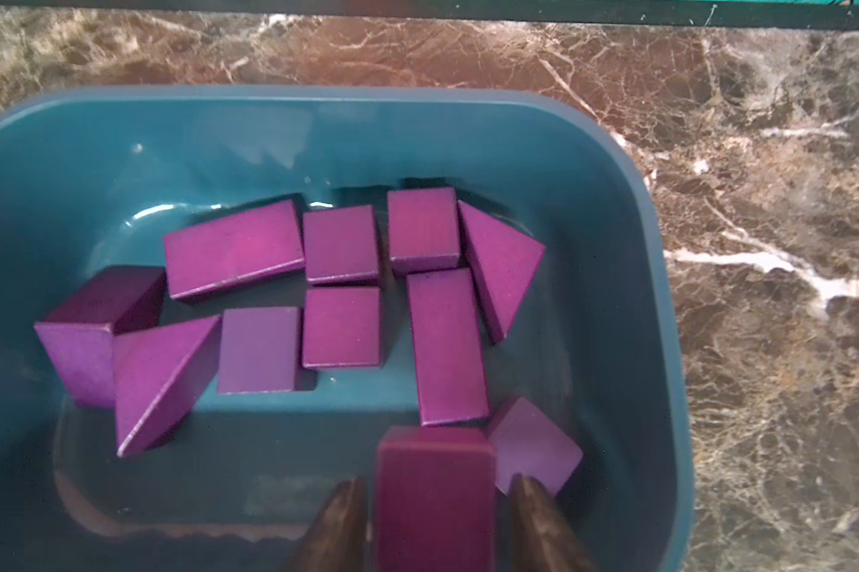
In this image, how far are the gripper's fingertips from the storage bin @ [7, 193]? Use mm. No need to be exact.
183 mm
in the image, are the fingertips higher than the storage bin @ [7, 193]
no
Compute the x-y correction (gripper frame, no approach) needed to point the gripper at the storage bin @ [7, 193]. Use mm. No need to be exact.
157 mm left / 43 mm up
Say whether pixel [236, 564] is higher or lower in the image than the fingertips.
lower
